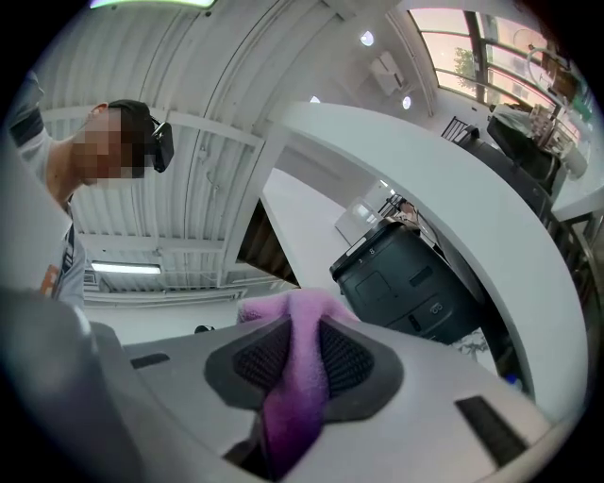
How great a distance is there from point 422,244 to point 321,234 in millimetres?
1099

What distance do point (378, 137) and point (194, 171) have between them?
5.931ft

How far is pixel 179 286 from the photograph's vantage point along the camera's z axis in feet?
8.089

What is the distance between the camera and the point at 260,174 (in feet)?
4.835

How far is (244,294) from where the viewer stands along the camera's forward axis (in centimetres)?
329.8

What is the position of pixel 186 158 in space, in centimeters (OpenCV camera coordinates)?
(-126.7, -95.0, 113.0)

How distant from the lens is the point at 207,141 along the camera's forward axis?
1.123m

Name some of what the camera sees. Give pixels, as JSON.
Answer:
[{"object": "cloth", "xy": [300, 362]}]

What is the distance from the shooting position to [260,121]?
1.224 metres

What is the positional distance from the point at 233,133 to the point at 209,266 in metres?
2.371

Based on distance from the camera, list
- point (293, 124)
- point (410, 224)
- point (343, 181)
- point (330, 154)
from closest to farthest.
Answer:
point (410, 224), point (293, 124), point (330, 154), point (343, 181)

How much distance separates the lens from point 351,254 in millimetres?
702

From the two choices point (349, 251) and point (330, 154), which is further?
point (330, 154)

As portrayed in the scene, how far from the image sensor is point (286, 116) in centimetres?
88.8

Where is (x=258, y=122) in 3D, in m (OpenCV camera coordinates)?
(-0.497, -1.342, 1.217)

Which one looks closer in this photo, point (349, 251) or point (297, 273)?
point (349, 251)

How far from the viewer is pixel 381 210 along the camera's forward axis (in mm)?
5409

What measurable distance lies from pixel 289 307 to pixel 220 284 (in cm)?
305.2
